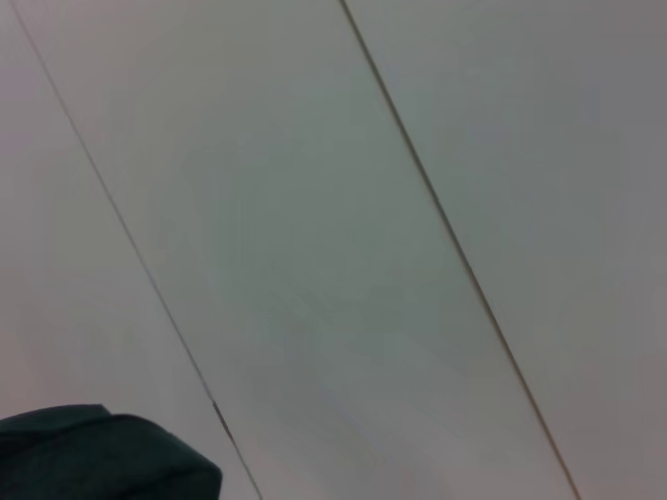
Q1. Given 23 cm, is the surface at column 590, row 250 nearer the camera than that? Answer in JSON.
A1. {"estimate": false}

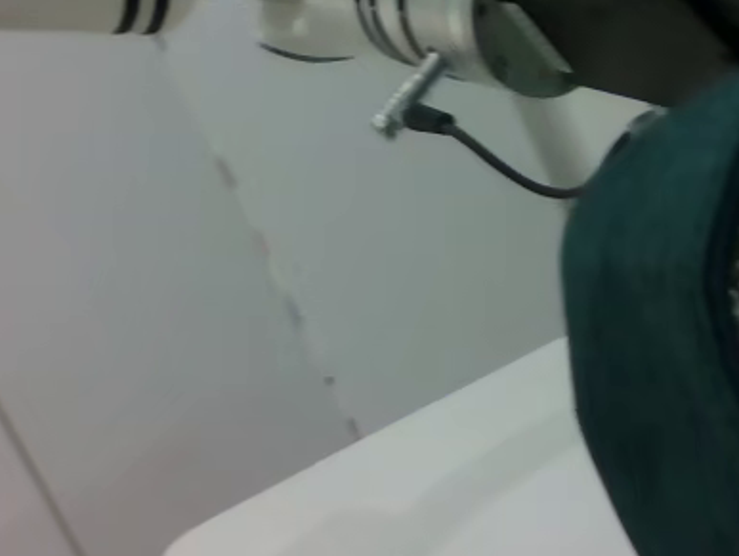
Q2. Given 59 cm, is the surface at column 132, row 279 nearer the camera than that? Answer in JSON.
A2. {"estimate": false}

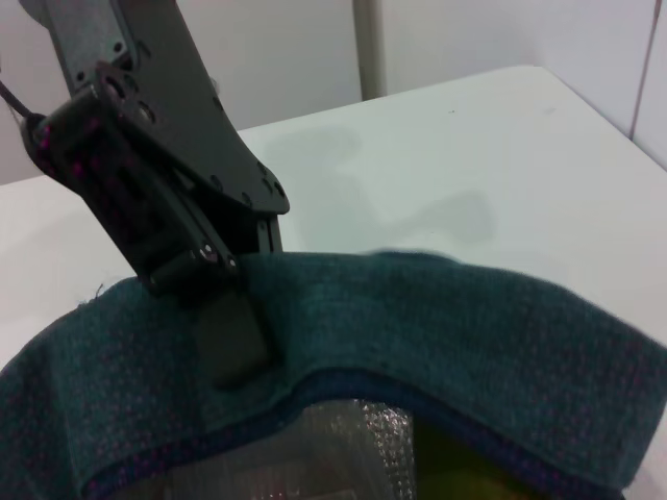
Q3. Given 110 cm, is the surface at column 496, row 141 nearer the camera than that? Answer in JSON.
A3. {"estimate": true}

